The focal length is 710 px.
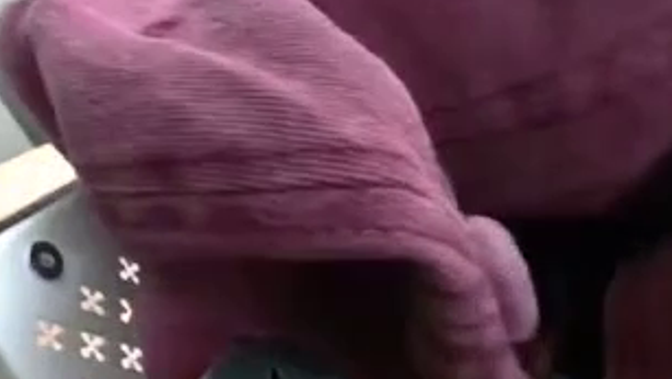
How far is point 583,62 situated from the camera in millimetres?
159

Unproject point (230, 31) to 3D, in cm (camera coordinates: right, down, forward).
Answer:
(-1.8, -2.7, 12.3)

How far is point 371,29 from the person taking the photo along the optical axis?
15.8 cm

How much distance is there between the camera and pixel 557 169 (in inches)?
6.47

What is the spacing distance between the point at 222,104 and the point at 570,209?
0.093 meters

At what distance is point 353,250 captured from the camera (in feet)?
0.338

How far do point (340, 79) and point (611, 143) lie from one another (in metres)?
0.075

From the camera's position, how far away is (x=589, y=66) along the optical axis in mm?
159

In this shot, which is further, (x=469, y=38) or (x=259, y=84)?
(x=469, y=38)

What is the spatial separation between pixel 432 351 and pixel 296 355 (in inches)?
0.85

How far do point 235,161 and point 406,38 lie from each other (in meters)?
0.066

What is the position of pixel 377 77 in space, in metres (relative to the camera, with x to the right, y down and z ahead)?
(0.006, -0.017, 0.117)

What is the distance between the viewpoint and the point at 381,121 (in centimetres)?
11.2

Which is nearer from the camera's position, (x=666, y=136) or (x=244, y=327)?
(x=244, y=327)

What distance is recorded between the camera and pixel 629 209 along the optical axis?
172 mm

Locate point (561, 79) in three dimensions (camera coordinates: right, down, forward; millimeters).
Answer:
(45, -22, 159)

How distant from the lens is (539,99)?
0.524ft

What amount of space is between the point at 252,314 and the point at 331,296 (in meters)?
0.013

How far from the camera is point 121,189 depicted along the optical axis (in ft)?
0.359

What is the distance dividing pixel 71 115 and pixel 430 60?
0.256ft

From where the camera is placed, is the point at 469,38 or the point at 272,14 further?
the point at 469,38
